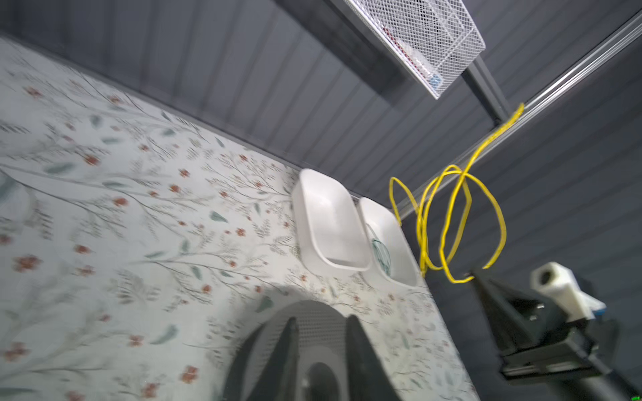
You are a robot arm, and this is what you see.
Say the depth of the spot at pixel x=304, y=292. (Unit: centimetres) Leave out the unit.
41.7
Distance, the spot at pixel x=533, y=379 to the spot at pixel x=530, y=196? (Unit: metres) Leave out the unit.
0.573
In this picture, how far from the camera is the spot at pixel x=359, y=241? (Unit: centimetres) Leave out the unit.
53.5
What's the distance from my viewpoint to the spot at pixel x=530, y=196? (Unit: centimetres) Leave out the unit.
61.9
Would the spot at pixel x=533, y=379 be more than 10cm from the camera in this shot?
yes
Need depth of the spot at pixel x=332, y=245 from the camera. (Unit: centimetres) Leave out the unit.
54.2
